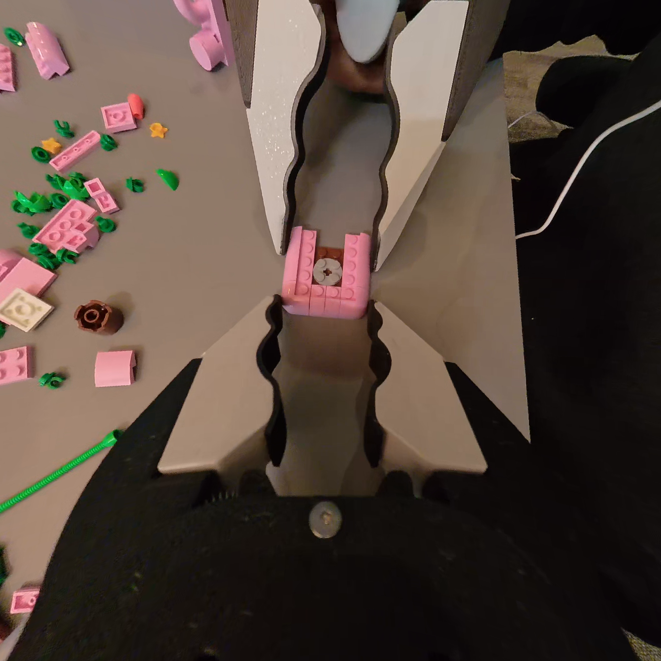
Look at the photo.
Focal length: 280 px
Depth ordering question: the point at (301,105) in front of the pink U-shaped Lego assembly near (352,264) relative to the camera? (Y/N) Y
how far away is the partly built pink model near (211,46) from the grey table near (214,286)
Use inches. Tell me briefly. Best guess: 5.9 in.
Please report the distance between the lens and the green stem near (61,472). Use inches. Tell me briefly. Looks like 5.0 in.
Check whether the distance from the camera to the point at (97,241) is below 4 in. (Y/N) N
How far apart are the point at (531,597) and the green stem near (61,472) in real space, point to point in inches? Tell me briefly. Around 6.9 in, point to point.
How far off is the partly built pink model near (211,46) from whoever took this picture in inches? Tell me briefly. Estimated at 6.7 in.
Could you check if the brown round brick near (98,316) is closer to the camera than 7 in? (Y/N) Y
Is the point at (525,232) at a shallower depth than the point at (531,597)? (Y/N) N
